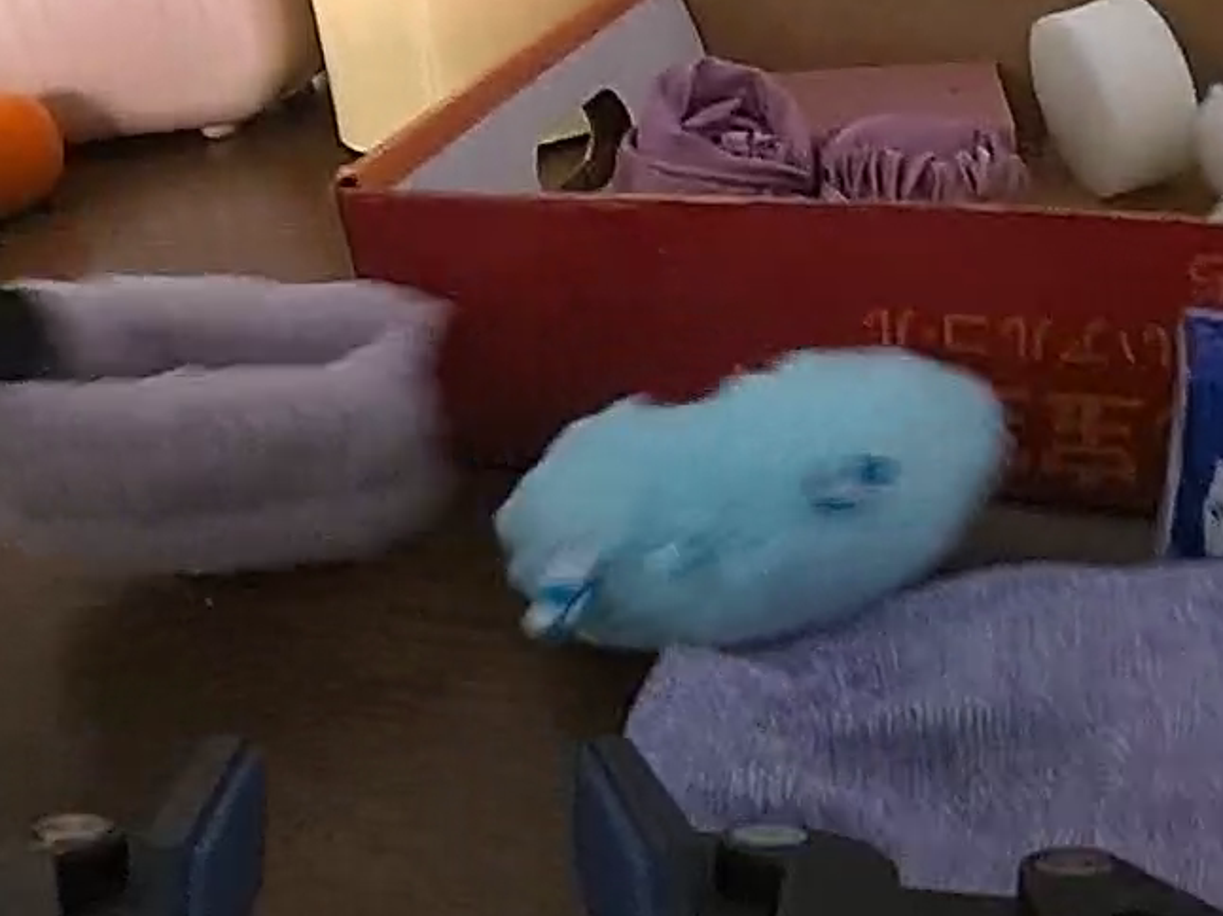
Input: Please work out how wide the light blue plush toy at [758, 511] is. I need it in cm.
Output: 4.0 cm
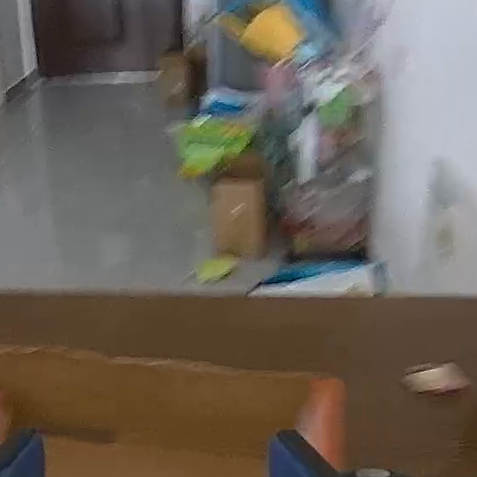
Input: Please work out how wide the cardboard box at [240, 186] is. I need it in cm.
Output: 18.5 cm
